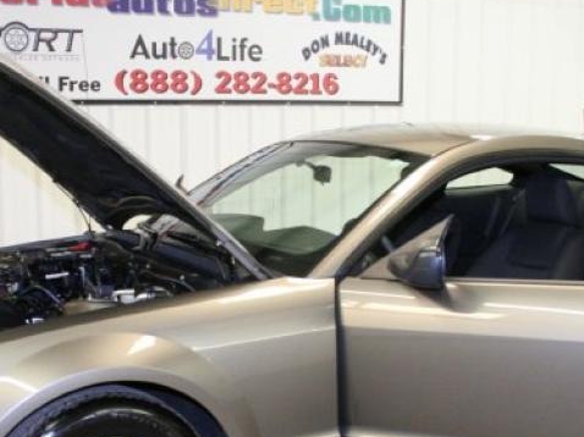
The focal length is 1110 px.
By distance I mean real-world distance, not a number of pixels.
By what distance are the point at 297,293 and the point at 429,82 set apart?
6.99 m

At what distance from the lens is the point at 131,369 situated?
127 inches

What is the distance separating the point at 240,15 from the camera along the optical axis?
9133mm

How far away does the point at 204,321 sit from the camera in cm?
340

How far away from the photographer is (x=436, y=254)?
11.1 ft

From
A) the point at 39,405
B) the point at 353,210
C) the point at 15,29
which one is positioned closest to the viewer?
the point at 39,405

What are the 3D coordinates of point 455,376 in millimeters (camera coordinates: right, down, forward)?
(507, 491, 3418)

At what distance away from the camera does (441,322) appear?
3443 mm

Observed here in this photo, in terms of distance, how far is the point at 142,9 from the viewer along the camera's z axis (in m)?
8.70

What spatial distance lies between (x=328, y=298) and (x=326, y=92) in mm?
6259

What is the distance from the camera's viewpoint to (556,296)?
3.47m

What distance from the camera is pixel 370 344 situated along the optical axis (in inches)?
138

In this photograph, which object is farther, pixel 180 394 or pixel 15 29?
pixel 15 29

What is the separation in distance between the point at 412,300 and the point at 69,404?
111 centimetres

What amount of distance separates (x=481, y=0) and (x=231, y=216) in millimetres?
6751

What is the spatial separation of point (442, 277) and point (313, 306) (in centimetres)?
43

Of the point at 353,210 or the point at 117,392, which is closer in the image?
the point at 117,392

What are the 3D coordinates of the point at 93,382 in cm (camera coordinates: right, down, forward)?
(-57, 47, 319)

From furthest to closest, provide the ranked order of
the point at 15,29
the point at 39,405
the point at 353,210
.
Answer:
the point at 15,29 → the point at 353,210 → the point at 39,405

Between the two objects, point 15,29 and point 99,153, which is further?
point 15,29

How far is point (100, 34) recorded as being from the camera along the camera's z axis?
28.0ft

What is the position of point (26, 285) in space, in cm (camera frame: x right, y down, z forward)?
(-95, 24, 401)

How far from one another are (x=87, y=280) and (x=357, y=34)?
620 cm
